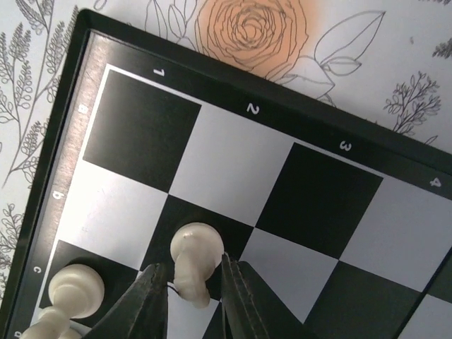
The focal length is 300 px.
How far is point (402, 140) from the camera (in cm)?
9.6
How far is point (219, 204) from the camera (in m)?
0.103
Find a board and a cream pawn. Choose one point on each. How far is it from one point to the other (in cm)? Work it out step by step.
Board: pixel (58, 141), depth ~ 10.2 cm
Cream pawn: pixel (196, 247), depth ~ 9.8 cm
Offset across the image ~ 5.8 cm
Depth offset = 10.2 - 9.8 = 0.4 cm
Total distance = sqrt(offset across the image**2 + depth offset**2) = sqrt(5.8**2 + 0.4**2) = 5.8 cm
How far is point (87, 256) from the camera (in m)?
0.111
